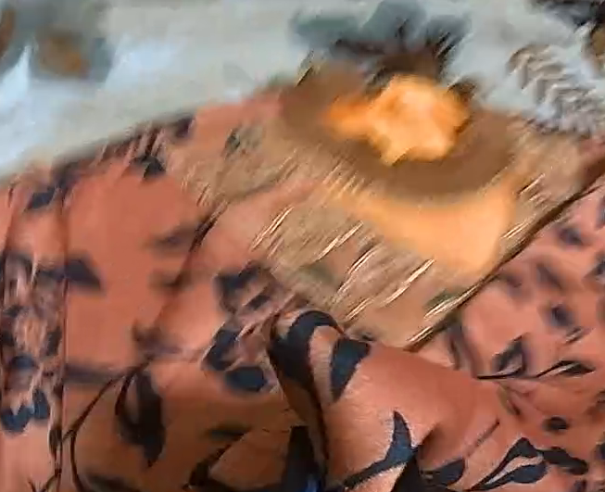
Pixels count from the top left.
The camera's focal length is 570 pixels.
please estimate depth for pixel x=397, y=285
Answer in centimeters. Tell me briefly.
Estimated at 27 centimeters.
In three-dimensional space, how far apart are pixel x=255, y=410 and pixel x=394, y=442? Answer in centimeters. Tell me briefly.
12 centimeters
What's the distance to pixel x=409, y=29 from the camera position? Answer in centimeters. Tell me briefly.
About 42 centimeters.
